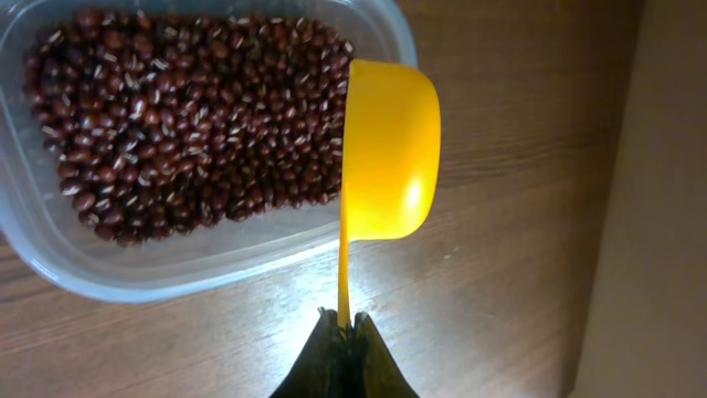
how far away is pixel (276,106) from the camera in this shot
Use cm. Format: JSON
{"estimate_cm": 17.4}
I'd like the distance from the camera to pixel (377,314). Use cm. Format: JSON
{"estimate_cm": 29.4}
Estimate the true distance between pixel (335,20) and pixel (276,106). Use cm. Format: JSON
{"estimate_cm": 4.8}
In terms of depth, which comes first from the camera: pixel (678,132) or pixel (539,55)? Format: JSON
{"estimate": "pixel (539,55)"}
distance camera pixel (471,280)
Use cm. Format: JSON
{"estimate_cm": 34.7}
